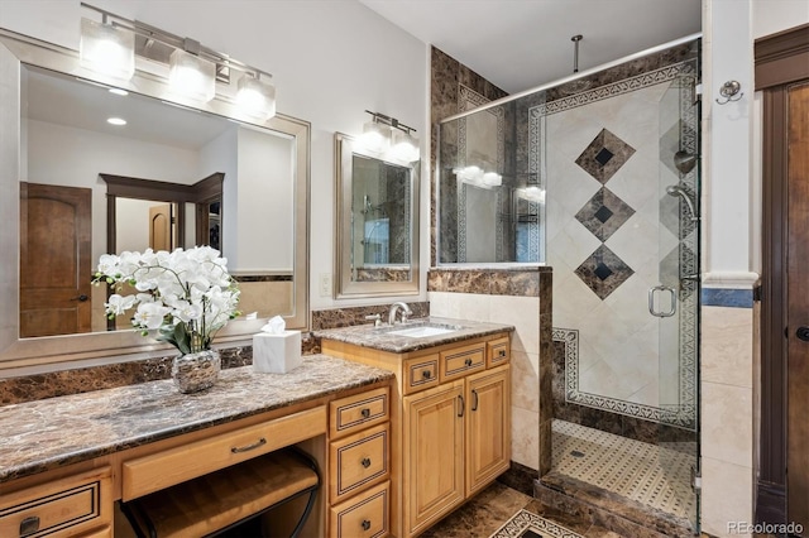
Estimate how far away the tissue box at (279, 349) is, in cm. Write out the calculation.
Edge pixels: (252, 352), (301, 352)
Actual size ≈ 20.4 cm
Apparent size = 301 - 252 = 49 px
Focal length ≈ 400 px
Depth = focal length × actual size / apparent size = 400 × 20.4 / 49 = 166.5 cm
